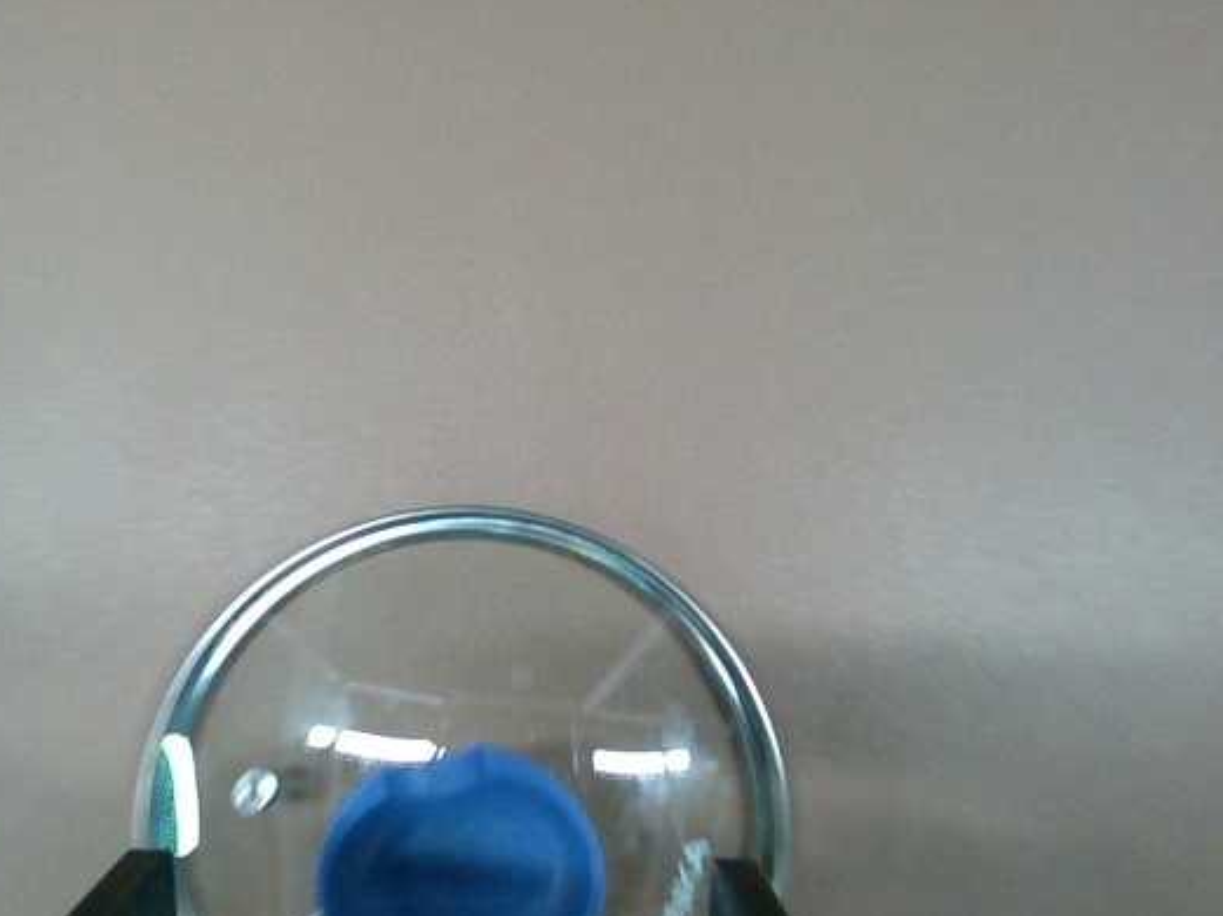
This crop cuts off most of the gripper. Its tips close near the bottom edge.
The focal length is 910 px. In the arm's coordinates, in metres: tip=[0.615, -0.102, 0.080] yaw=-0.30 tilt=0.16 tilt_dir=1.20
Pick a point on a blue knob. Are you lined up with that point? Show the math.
Blue knob: at (463, 879)
Going straight down, the gripper lands at: (450, 868)
Error right in the picture: about 0.003 m
Error up in the picture: about -0.002 m
Picture right, in the arm's axes = (cos(yaw), sin(yaw)) = (cos(-0.30), sin(-0.30)) = (0.955, -0.296)
Picture up, in the arm's axes = (-sin(yaw), cos(yaw)) = (0.296, 0.955)
Move = error right * picture right + error up * picture up = 0.003 * (0.955, -0.296) + (-0.002) * (0.296, 0.955) = (0.002, -0.003) m
New position = tip + move = (0.615, -0.102) + (0.002, -0.003) = (0.617, -0.105) m
Length of the move = sqrt(0.002^2 + (-0.003)^2) = 0.004 m
Lined up (within 0.02 m)? 0.004 < 0.02, so yes
